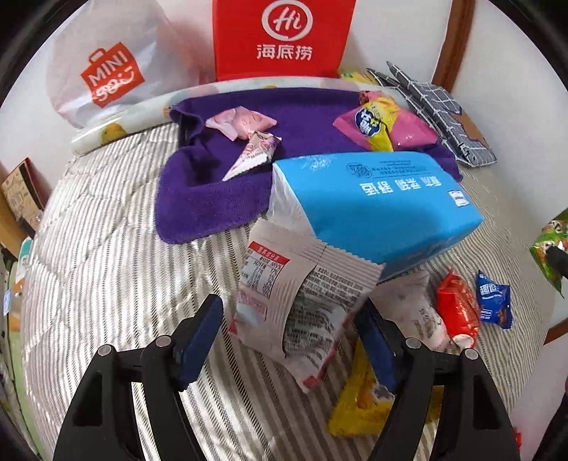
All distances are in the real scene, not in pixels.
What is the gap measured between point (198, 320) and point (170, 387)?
0.039 meters

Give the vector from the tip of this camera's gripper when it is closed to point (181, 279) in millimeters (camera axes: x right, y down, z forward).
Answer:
(-74, -8, 7)

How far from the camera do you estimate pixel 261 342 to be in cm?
10.7

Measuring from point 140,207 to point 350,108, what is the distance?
0.341 meters

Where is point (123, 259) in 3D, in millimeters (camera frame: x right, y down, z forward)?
(-132, 14, 139)

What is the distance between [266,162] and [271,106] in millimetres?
202

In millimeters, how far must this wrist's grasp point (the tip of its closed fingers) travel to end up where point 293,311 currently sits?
38

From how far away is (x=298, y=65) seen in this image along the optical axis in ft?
0.956

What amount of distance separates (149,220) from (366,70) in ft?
1.957

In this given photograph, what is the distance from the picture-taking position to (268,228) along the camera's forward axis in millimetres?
109

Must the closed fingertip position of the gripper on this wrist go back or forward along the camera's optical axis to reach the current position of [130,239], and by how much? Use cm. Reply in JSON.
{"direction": "forward", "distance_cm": 1.9}

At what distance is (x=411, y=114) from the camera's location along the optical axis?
7.95 inches

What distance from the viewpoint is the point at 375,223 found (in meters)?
0.103

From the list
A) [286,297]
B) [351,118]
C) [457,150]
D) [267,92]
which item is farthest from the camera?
[457,150]

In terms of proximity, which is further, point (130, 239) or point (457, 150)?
point (457, 150)

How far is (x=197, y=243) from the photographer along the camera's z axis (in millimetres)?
155

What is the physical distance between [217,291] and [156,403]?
9.7cm

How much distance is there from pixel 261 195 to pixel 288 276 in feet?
0.254

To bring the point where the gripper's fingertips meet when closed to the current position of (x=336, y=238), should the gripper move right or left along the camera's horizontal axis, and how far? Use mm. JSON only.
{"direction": "right", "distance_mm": 22}

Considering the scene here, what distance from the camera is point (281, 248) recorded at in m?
0.101

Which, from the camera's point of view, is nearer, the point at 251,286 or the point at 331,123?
the point at 251,286

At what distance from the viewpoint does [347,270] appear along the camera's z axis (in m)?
0.087

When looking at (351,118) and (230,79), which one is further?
(230,79)

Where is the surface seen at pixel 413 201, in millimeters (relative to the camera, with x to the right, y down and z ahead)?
(76, -25, 116)

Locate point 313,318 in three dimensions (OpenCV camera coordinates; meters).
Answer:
(0.011, 0.034, 0.091)

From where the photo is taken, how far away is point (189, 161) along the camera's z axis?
0.512ft

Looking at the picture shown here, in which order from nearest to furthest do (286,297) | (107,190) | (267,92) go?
(286,297), (107,190), (267,92)
